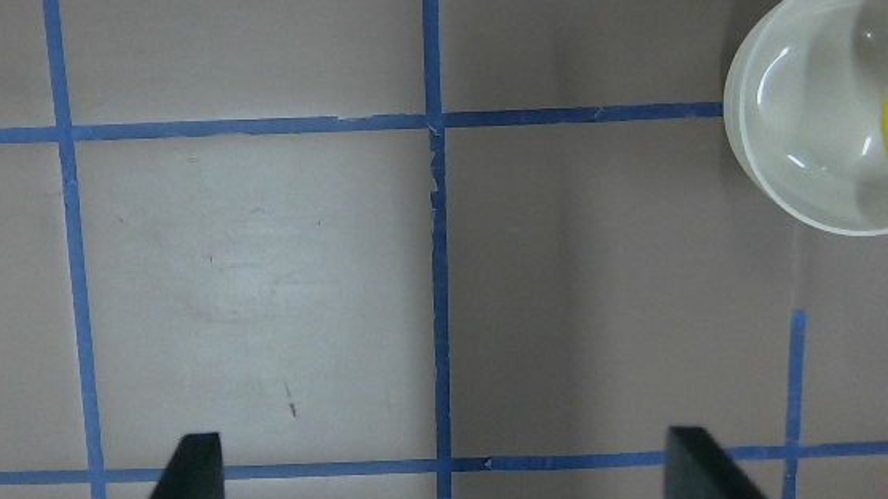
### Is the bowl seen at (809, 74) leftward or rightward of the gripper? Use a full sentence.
With the gripper as reference, the bowl seen at (809, 74) sits to the right.

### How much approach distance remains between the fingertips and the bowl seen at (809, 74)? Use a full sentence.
Along the tool axis, the bowl seen at (809, 74) sits beyond the tool tip by 327 mm.

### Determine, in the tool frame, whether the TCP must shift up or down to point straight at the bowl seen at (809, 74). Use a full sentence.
In the gripper's frame, pointing straight at the bowl seen at (809, 74) requires the gripper to move up.

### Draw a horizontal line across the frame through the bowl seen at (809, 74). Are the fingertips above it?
No.

